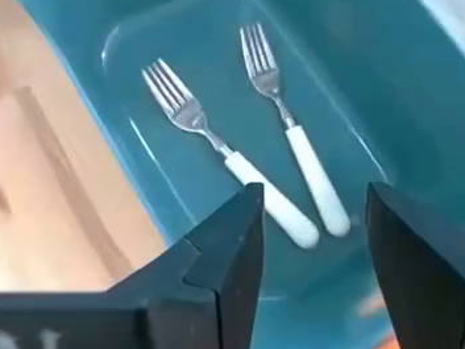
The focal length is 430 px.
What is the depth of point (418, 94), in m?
0.280
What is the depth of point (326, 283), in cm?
28.6
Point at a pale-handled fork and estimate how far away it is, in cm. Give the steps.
Pixel: (179, 106)
Opposite edges: (146, 68), (310, 247)
Size in the image = √((310 − 146)² + (247 − 68)²) = 243 px
Actual size ≈ 17.8 cm
Depth = focal length × actual size ÷ size in the image = 430 × 17.8 ÷ 243 = 31.5 cm
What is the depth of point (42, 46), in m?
0.323
